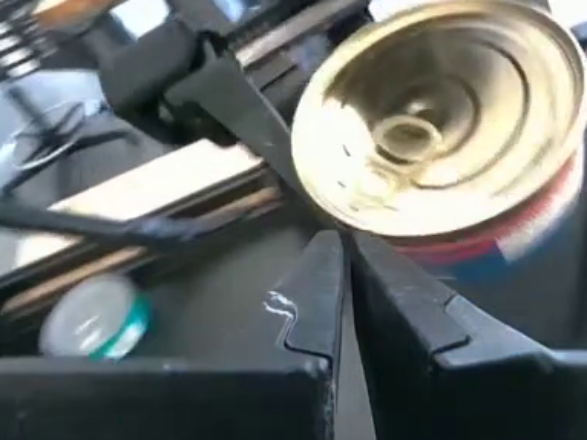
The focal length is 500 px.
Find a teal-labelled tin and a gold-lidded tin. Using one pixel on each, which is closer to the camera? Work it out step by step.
Teal-labelled tin: at (97, 325), depth ≈ 44.2 cm
Gold-lidded tin: at (440, 121), depth ≈ 15.9 cm
Comparison: 15.9 < 44.2
Answer: gold-lidded tin
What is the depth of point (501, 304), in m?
0.376
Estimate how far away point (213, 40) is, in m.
0.192
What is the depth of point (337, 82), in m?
0.181
